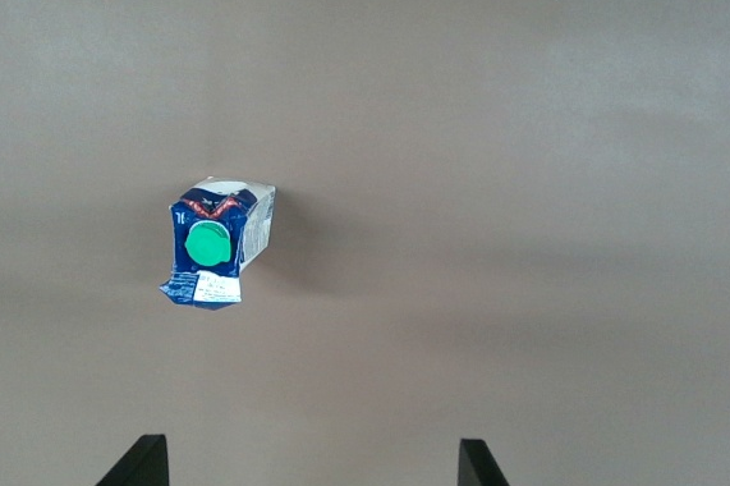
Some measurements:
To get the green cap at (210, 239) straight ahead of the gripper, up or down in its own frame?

up

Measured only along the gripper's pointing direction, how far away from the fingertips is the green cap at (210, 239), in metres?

0.214 metres

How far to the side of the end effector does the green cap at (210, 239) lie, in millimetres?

left 92 millimetres

